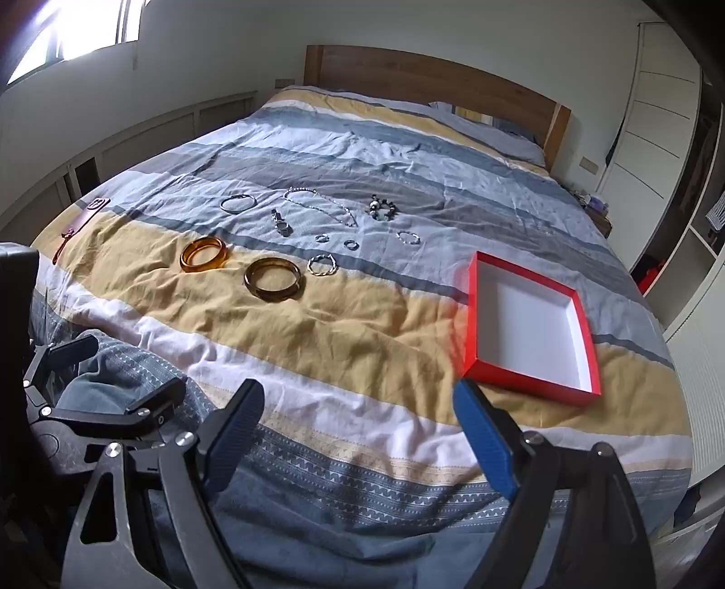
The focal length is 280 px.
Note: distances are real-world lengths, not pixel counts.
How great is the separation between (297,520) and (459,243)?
47.8cm

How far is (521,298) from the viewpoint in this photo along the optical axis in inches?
15.44

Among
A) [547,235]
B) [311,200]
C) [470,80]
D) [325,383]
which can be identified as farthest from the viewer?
[470,80]

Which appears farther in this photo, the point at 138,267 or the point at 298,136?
the point at 298,136

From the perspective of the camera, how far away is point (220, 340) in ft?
0.898

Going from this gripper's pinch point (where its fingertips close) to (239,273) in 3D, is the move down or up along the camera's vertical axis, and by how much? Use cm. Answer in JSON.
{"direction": "up", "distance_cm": 7.8}

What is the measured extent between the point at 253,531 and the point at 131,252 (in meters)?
0.453

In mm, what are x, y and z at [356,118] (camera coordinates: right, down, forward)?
(-9, -936, 1170)

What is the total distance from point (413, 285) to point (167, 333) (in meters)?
0.323

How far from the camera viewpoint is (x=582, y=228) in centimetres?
71.5

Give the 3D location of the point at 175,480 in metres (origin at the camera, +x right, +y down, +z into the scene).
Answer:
(-0.050, 0.048, 0.052)

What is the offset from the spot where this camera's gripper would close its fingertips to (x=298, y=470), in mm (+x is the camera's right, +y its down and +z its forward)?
(-51, 100, 67)

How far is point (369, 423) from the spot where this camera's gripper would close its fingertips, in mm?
134

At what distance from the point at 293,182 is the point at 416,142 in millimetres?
701

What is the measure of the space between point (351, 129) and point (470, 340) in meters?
1.060

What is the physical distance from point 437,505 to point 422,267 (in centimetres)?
31.9

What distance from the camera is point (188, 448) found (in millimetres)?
65

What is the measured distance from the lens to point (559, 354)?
328 millimetres

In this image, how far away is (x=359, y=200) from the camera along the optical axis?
0.527 m

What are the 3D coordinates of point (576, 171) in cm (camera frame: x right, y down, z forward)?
(163.1, -100.0, 142.0)

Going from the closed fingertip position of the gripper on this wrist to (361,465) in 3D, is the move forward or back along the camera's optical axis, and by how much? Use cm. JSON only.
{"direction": "forward", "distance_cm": 8.0}

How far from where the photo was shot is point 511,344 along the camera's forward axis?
1.090ft

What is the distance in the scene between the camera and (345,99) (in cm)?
127.2

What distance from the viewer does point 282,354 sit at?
267 millimetres

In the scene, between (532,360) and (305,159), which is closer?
(532,360)

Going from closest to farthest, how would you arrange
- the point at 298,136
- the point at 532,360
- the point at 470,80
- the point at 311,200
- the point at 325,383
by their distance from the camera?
1. the point at 325,383
2. the point at 532,360
3. the point at 311,200
4. the point at 298,136
5. the point at 470,80

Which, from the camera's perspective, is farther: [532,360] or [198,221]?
[198,221]
